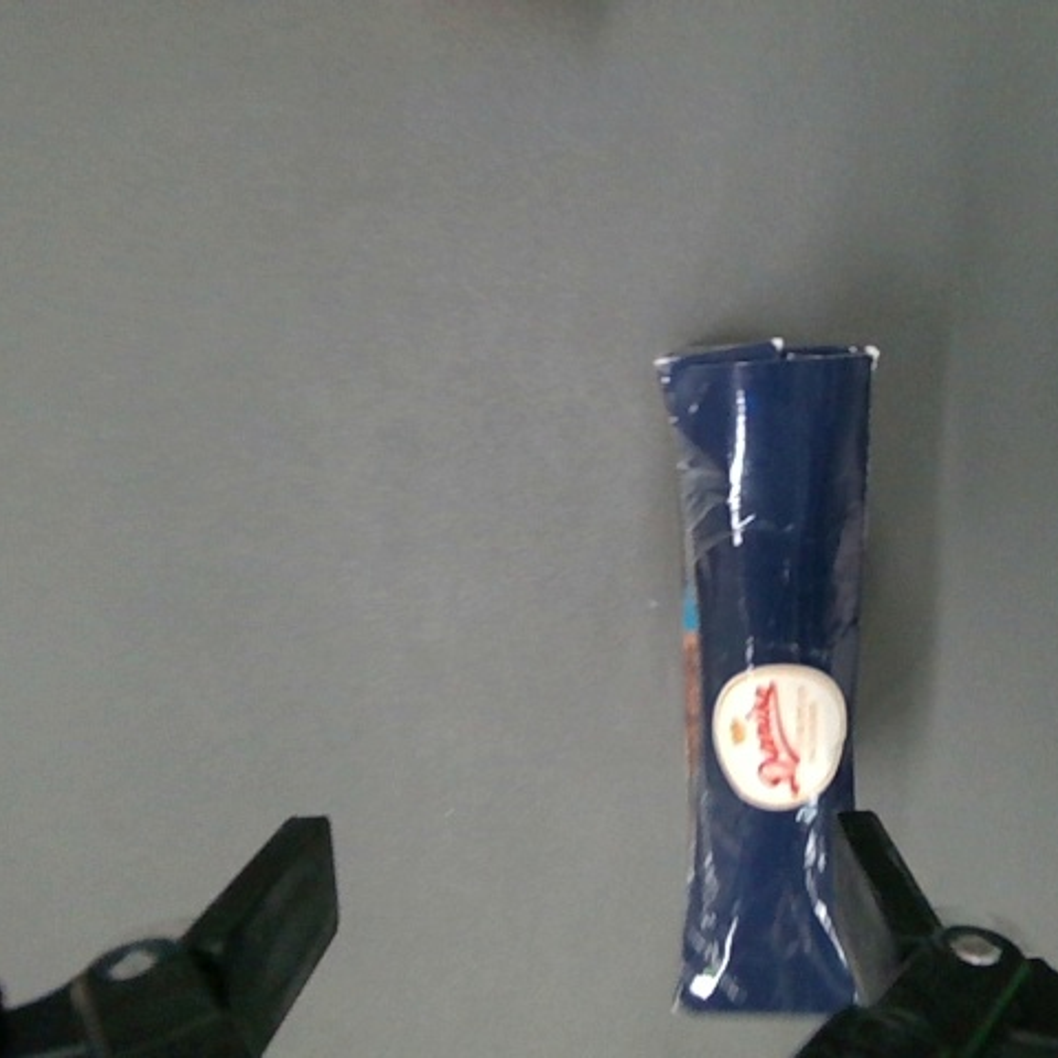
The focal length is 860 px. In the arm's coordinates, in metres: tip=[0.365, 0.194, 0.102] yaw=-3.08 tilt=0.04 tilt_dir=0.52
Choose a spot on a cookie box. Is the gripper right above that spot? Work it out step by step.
Cookie box: pixel (776, 673)
Going straight down, the gripper lands at: (612, 631)
Error right in the picture ≈ 0.046 m
Error up in the picture ≈ 0.009 m (measured in the arm's xy plane; from this camera angle, the point appears below the landing spot)
Picture right, in the arm's axes = (cos(yaw), sin(yaw)) = (cos(-3.08), sin(-3.08)) = (-0.998, -0.062)
Picture up, in the arm's axes = (-sin(yaw), cos(yaw)) = (0.062, -0.998)
Move = error right × picture right + error up × picture up = 0.046 × (-0.998, -0.062) + 0.009 × (0.062, -0.998) = (-0.045, -0.012) m
Target = tip + move = (0.365, 0.194) + (-0.045, -0.012) = (0.320, 0.182) m
Distance to move = √((-0.045)² + (-0.012)²) = 0.047 m
Lined up (within 0.02 m)? 0.047 ≥ 0.02, so no
